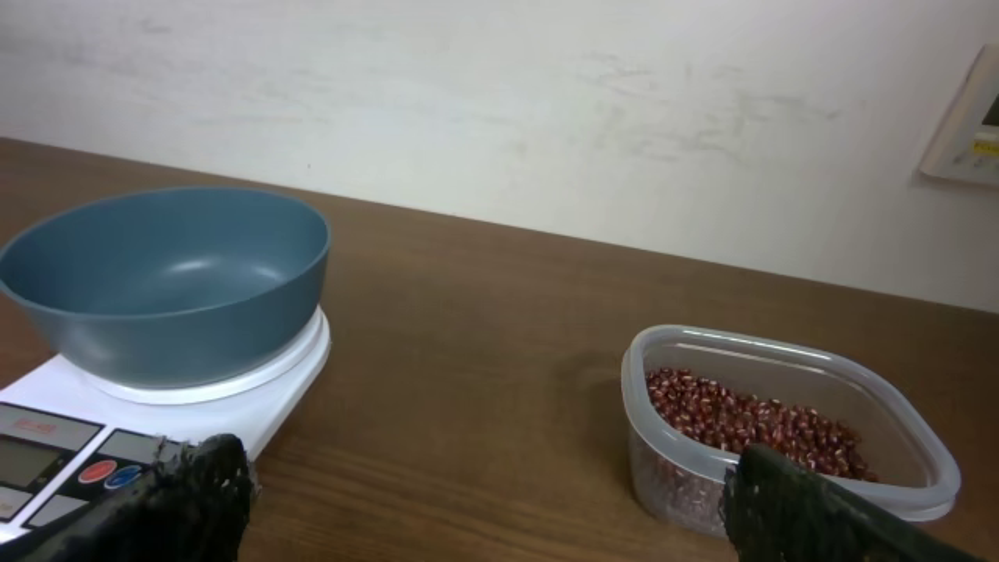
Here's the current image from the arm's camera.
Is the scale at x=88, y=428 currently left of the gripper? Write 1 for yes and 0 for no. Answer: 1
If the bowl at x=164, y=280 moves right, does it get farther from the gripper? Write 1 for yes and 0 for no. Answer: 0
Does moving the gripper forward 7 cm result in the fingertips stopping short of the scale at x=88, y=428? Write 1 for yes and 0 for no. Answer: 1
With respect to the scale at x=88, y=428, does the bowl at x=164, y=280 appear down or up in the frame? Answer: up
